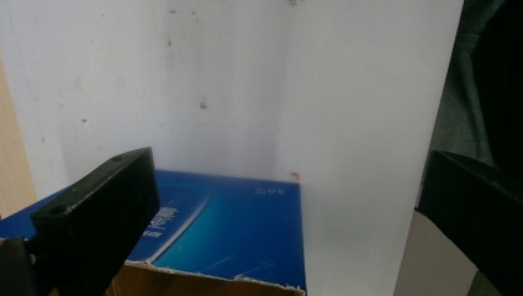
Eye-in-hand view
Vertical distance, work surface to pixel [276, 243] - 11.9 centimetres
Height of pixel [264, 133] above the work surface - 0.0 centimetres
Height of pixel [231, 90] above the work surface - 0.0 centimetres
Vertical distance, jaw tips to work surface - 19.0 centimetres
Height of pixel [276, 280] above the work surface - 15.6 centimetres
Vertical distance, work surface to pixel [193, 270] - 15.8 centimetres
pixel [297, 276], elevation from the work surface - 15.0 centimetres
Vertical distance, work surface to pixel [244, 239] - 12.0 centimetres
